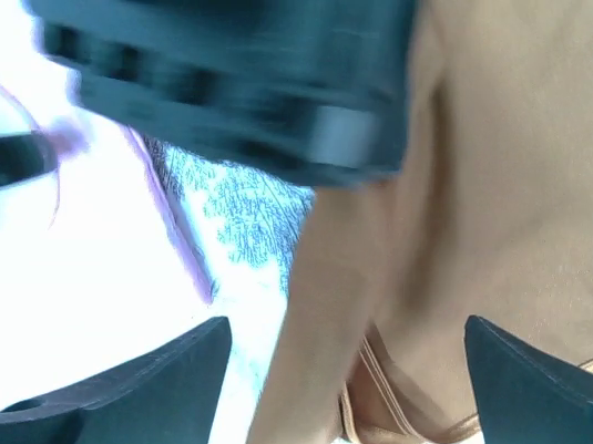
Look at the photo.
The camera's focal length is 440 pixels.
Does the ray from the fingers go within 1 in of the cloth at (541,213)? Reply YES or NO.
NO
How much more forward travel do the fingers need to be level with the cloth at (541,213)?
2.0 in
